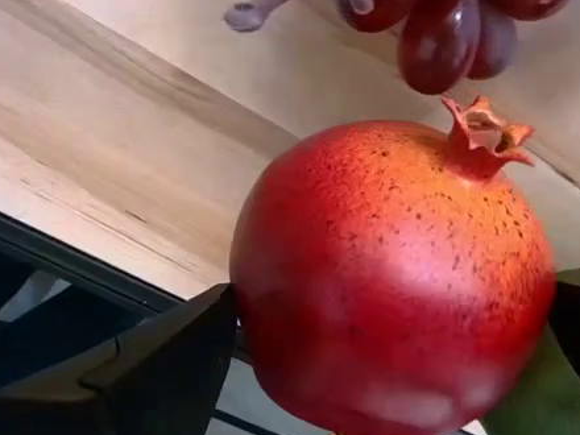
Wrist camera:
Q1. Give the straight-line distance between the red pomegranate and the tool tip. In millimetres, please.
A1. The fingertips are 32 mm from the red pomegranate.

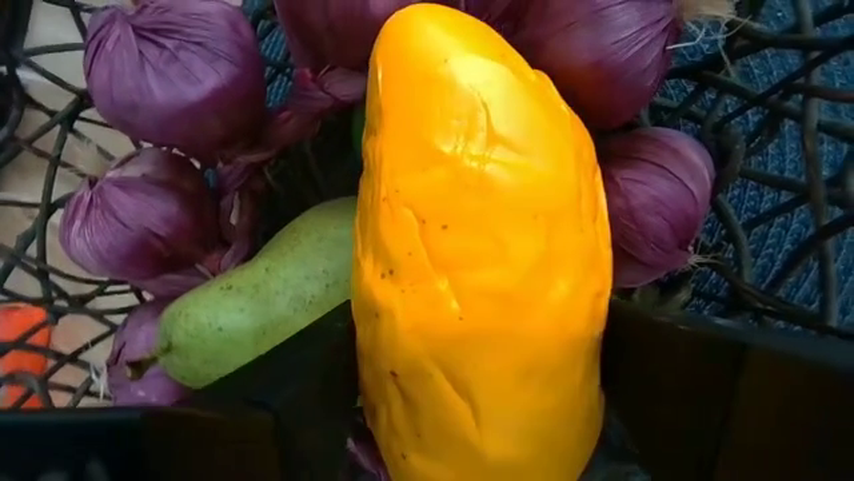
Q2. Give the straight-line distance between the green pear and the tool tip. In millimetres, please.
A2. The fingertips are 59 mm from the green pear.

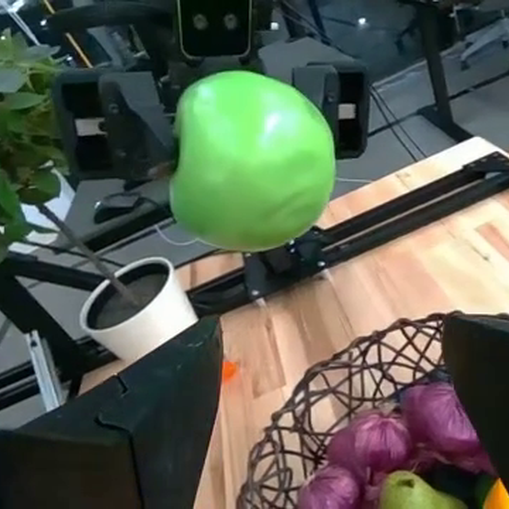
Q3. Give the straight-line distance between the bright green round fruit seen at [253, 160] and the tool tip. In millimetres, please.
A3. The fingertips are 89 mm from the bright green round fruit seen at [253, 160].

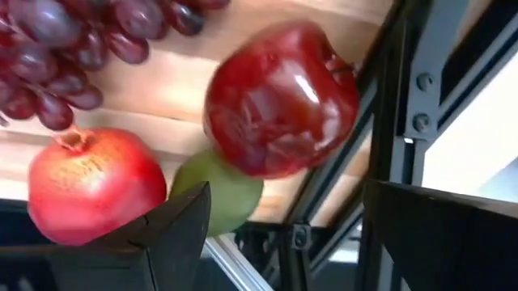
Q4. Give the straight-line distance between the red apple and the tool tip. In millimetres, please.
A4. The fingertips are 42 mm from the red apple.

